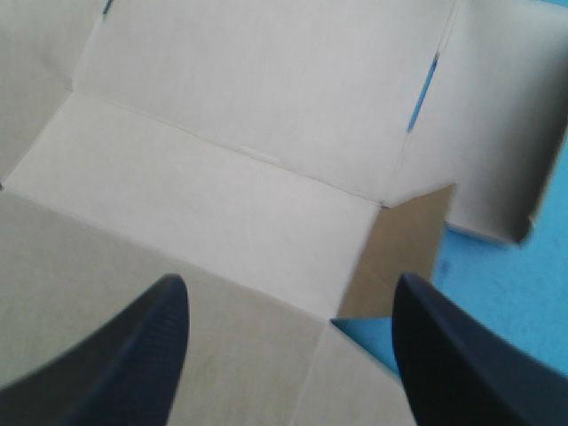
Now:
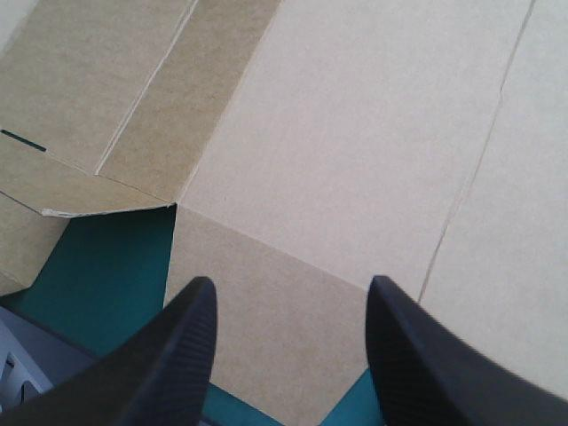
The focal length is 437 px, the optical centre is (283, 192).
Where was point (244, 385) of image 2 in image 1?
out of view
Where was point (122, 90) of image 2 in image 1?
out of view
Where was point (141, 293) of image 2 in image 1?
out of view
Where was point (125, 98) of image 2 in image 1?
out of view
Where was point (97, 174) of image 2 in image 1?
out of view
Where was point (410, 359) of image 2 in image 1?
on the gripper
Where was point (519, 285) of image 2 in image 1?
out of view
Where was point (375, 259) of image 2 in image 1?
out of view
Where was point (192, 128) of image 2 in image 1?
out of view
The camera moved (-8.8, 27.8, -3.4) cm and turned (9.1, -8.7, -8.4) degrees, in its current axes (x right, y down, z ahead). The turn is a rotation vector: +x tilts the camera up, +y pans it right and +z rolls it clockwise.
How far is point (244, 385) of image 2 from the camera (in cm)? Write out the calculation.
Match in image 1: out of view, so can't triangulate
Estimated depth ≈ 29.0 cm
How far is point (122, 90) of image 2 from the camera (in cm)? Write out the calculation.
Match in image 1: out of view, so can't triangulate
Estimated depth ≈ 40.0 cm
